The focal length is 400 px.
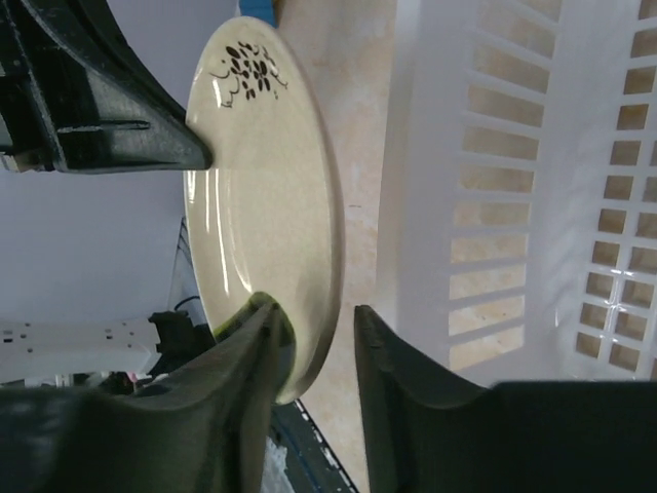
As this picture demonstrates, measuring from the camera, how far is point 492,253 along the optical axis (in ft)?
1.022

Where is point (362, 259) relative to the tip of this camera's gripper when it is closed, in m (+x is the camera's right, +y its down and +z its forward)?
(0.040, -0.010, 0.280)

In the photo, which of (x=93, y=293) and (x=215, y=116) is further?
(x=93, y=293)

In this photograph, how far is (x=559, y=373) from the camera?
26.8cm

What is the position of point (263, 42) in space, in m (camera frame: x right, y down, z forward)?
(-0.022, -0.070, 0.136)

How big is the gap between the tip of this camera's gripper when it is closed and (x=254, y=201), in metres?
0.063

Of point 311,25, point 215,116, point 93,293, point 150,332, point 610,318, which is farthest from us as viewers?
point 93,293

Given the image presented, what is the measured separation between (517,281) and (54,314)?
87.9 centimetres

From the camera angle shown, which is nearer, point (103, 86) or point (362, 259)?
point (103, 86)

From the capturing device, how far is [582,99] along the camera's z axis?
24.5 centimetres

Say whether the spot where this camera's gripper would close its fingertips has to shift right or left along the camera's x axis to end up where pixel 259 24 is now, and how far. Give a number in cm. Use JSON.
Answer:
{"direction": "left", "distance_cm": 1.9}

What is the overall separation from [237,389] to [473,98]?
311 mm

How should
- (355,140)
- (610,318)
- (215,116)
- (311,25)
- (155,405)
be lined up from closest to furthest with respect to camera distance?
1. (155,405)
2. (215,116)
3. (610,318)
4. (355,140)
5. (311,25)

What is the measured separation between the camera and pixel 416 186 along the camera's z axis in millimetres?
199

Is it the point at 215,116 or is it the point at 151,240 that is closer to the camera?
the point at 215,116

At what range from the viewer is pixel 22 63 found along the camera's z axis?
0.626 ft

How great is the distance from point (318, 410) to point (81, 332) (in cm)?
31.3

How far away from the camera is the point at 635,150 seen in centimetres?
22.8

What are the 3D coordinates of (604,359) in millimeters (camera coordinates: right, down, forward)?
(171, 68, 247)

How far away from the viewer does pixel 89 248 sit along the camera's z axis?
0.778 meters

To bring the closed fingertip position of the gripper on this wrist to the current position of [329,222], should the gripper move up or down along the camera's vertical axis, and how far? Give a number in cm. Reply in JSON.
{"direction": "up", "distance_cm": 2.7}

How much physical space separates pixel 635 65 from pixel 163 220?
0.795 meters

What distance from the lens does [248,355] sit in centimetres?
9.3

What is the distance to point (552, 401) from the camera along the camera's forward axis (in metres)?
0.033

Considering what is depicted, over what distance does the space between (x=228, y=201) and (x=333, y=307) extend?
4.59 inches

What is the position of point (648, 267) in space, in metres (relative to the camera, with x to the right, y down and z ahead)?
(0.182, 0.010, 0.226)

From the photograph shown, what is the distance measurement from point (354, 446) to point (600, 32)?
277 mm
